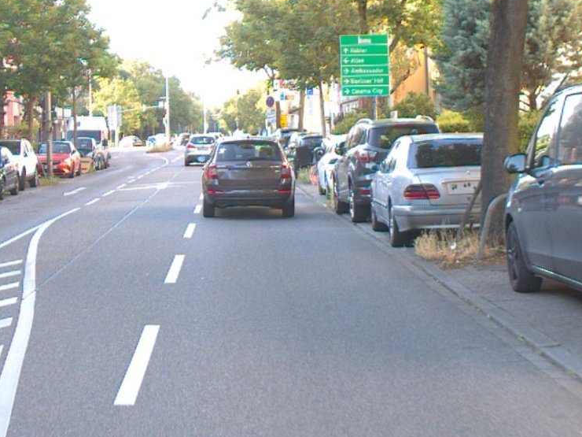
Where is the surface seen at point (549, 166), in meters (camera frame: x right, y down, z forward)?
(2.21, -0.43, 11.02)

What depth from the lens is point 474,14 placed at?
1314 inches

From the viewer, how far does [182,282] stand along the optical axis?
13178 millimetres

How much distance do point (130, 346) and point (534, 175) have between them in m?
4.29

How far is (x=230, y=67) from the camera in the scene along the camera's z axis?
73619mm

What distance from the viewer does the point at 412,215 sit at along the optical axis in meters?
16.1

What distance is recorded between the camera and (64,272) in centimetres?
1407

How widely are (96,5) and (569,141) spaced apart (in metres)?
38.0

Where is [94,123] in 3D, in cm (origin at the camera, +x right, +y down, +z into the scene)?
(-1025, -472, 6580)

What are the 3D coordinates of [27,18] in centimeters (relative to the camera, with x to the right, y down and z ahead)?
(-929, -673, 4416)

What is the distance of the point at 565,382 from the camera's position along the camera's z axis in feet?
26.2

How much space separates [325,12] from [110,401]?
105ft

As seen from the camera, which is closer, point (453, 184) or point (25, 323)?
point (25, 323)

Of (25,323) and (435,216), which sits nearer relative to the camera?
(25,323)

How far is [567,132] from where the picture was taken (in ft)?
34.8

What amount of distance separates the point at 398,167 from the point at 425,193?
1377mm

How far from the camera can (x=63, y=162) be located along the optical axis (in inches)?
2017

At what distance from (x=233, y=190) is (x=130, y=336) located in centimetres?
1286

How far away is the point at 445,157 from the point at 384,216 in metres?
3.08

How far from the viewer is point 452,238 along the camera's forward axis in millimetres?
15663
